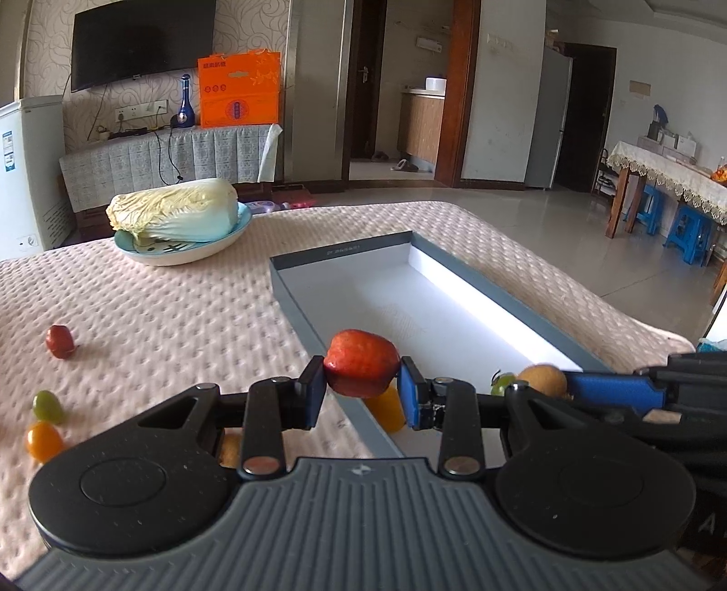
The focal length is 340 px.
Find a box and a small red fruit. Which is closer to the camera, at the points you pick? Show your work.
Box: at (238, 87), depth ≈ 136.1 cm
Small red fruit: at (362, 362), depth ≈ 13.9 cm
Depths: 13.9 < 136.1
Closer: small red fruit
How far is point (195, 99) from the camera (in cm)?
157.2
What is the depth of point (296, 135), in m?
1.972
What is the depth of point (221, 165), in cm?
154.0
